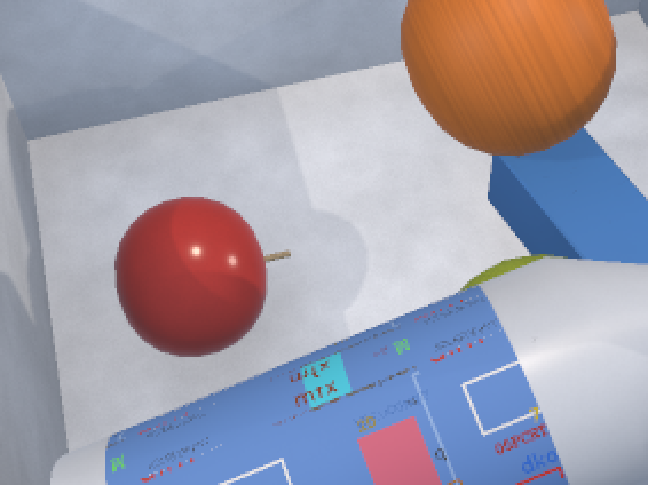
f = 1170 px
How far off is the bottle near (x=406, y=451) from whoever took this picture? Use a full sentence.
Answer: The range from the camera to the bottle near (x=406, y=451) is 284 millimeters.
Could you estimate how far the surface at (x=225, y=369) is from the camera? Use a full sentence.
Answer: The distance from the camera to the surface at (x=225, y=369) comes out to 454 millimeters.
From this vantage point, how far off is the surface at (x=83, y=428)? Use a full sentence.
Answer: The surface at (x=83, y=428) appears at a camera distance of 444 millimeters.
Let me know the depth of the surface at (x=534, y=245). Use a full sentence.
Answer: Seen from the camera, the surface at (x=534, y=245) lies at a depth of 467 millimeters.
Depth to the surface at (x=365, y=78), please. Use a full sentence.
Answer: In camera coordinates, the surface at (x=365, y=78) has a depth of 530 millimeters.
